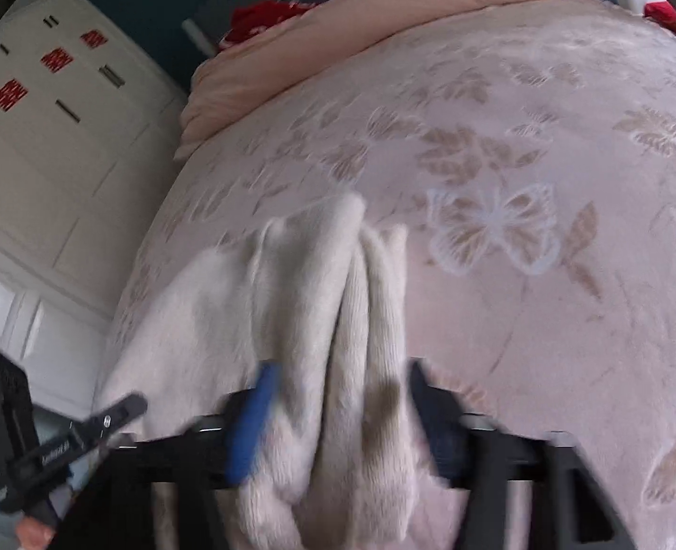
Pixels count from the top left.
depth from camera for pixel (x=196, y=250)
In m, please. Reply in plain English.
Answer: It's roughly 0.420m from the lens.
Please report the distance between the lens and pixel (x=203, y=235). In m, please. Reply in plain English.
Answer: Looks like 0.433m.
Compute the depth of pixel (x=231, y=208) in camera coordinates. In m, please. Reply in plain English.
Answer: Roughly 0.429m from the viewpoint.
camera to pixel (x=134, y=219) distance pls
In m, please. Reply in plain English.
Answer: I'd estimate 1.164m.
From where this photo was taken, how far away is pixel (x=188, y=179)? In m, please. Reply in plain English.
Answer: It's 0.690m away.
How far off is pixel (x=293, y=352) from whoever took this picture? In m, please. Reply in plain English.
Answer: 0.132m, roughly.
